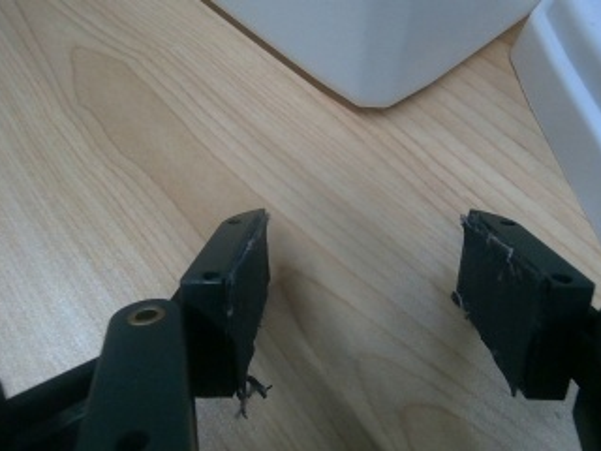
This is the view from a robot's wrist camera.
viewer distance to the spot at pixel (205, 316) (meters) = 0.070
distance from the spot at pixel (312, 162) to the spot at pixel (483, 269) (meters) = 0.066
the spot at pixel (508, 79) distance from lens (meters) = 0.145
depth to the spot at pixel (30, 410) (meters) = 0.061
